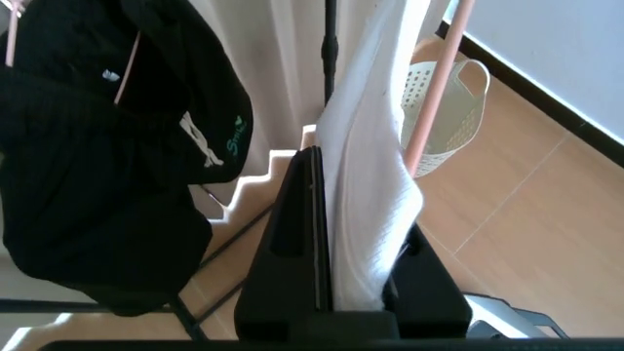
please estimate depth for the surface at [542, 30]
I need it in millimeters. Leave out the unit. 1226
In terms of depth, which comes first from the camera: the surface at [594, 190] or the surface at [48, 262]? surface at [48, 262]
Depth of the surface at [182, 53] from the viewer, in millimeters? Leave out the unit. 487
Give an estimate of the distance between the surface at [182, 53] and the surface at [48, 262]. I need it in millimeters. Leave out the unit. 338
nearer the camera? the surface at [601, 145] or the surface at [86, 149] surface at [86, 149]
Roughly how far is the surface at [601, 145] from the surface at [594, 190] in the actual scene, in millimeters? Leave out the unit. 211
